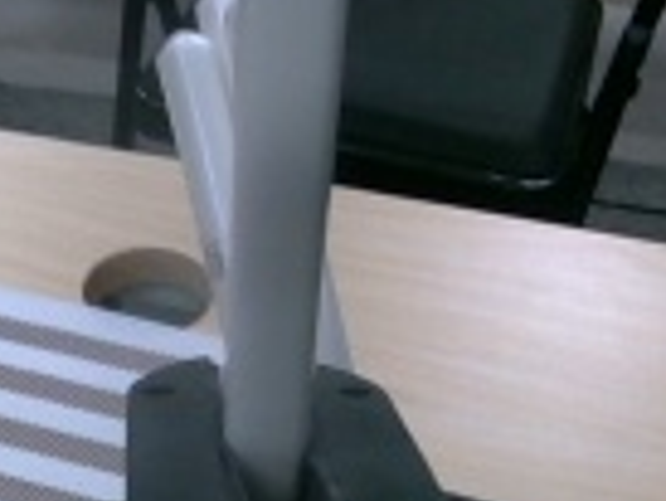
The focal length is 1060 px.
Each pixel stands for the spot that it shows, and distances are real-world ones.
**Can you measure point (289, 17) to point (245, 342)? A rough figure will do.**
about 1 inch

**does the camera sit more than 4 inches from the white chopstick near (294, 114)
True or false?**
false

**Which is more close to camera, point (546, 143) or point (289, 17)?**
point (289, 17)

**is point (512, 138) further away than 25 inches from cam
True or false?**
true

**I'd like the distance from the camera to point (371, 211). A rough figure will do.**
about 18 inches

